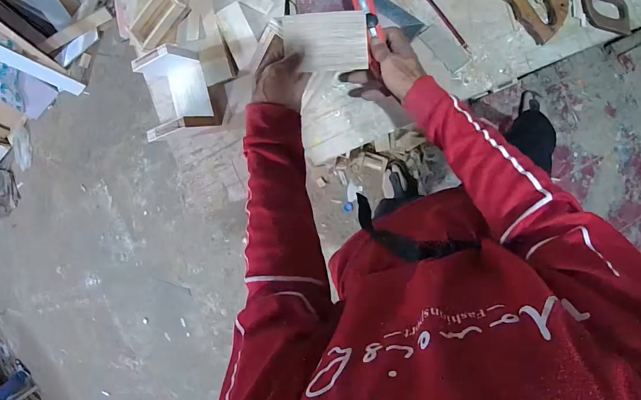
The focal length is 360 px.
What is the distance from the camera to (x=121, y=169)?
1.63m

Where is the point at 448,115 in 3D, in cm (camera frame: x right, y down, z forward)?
(14.8, -9.7, 39.2)

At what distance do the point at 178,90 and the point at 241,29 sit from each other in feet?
0.56

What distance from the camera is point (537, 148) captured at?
0.99m

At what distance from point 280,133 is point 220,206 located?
11.68 inches

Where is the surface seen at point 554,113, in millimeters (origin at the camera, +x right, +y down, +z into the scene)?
(796, -288, 1022)

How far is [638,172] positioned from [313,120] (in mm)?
1276

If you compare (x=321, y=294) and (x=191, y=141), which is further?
(x=191, y=141)

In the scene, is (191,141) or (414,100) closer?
(414,100)

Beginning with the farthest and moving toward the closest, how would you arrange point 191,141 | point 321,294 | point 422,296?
point 191,141
point 321,294
point 422,296

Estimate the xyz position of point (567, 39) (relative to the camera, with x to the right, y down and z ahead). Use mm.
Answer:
(429, -276, 474)

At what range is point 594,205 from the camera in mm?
1055

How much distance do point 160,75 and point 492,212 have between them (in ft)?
2.05

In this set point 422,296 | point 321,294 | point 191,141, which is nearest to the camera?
point 422,296

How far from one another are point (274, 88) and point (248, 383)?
1.061 feet

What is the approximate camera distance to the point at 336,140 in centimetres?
60.1

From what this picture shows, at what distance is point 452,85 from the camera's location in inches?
20.90

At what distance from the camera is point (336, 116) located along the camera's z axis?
588 millimetres

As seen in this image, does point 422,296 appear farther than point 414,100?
No

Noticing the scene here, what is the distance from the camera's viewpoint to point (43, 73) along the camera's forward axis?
1588 millimetres

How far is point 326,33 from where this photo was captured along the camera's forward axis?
455 millimetres

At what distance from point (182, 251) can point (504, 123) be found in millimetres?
1394

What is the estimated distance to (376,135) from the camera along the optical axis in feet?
1.91
